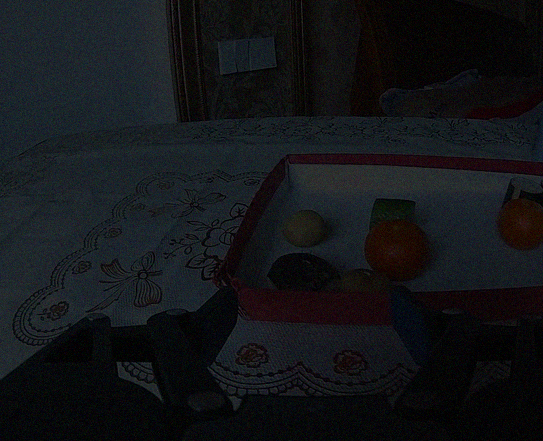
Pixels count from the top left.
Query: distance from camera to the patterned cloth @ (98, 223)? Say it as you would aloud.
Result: Thirty-four centimetres.
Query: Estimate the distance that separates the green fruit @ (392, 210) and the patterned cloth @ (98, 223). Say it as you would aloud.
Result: Twenty-eight centimetres.
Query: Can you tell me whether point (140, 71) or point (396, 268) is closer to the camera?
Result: Point (396, 268).
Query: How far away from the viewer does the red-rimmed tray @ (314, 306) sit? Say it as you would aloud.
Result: Nineteen centimetres.
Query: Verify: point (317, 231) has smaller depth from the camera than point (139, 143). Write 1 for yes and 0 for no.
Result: 1
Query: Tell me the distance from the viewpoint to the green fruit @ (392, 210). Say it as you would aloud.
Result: Twenty-six centimetres.
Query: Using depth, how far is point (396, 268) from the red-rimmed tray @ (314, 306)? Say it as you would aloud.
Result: Seven centimetres.
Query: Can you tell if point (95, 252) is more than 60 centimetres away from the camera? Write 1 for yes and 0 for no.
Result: 0
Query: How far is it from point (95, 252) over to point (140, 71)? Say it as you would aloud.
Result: Sixty-eight centimetres.
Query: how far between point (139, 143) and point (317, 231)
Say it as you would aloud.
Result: Forty-one centimetres.
